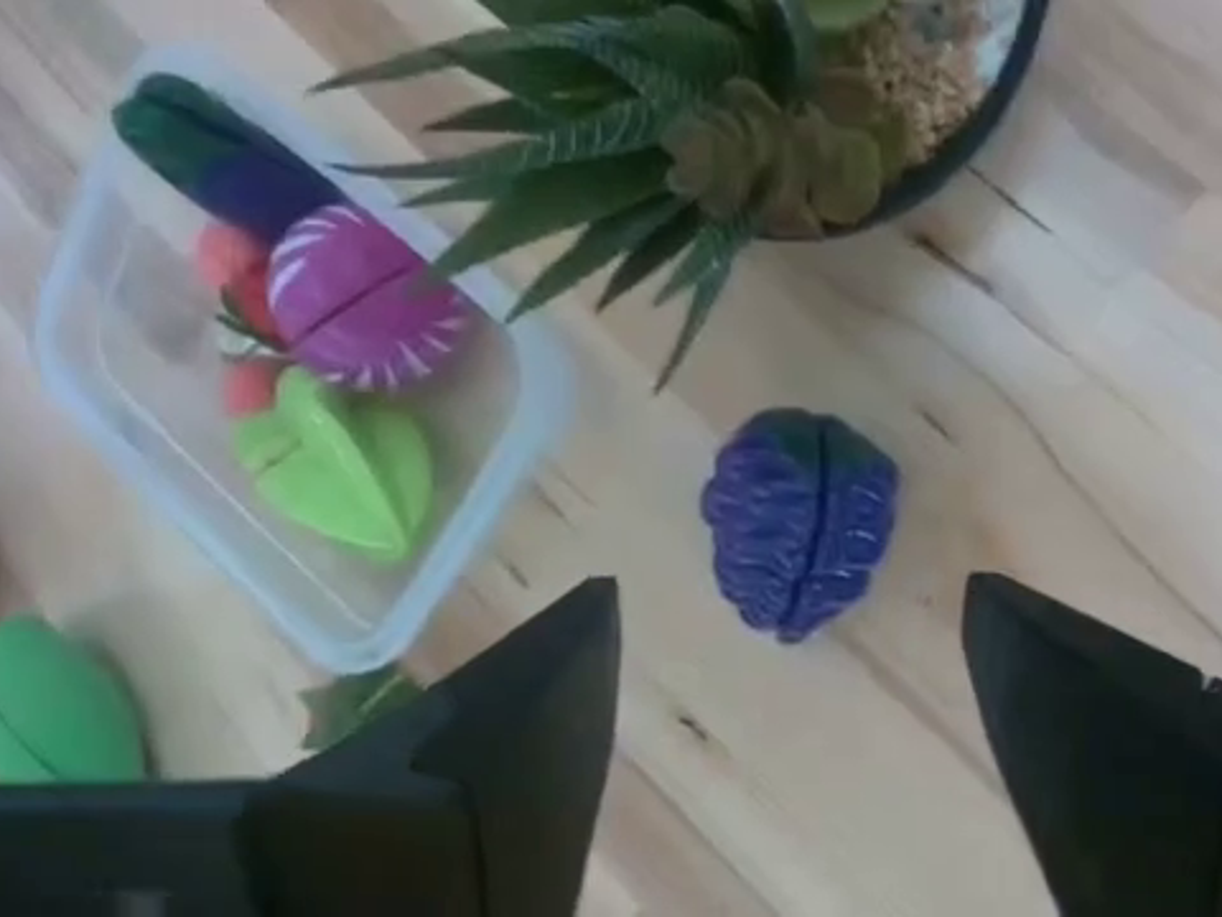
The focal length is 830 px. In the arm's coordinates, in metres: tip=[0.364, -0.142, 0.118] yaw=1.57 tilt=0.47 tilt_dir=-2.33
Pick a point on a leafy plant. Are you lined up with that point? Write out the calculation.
Leafy plant: at (698, 143)
Where the gripper would land: (903, 519)
Gap right in the picture ≈ -0.024 m
Gap up in the picture ≈ 0.070 m
Picture right, in the arm's axes = (cos(yaw), sin(yaw)) = (cos(1.57), sin(1.57)) = (0.001, 1.000)
Picture up, in the arm's axes = (-sin(yaw), cos(yaw)) = (-1.000, 0.001)
Move = gap right * picture right + gap up * picture up = -0.024 * (0.001, 1.000) + 0.070 * (-1.000, 0.001) = (-0.070, -0.024) m
Goal = tip + move = (0.364, -0.142) + (-0.070, -0.024) = (0.294, -0.166) m
Distance to move = sqrt((-0.070)^2 + (-0.024)^2) = 0.074 m
Lined up (within 0.02 m)? 0.074 >= 0.02, so no
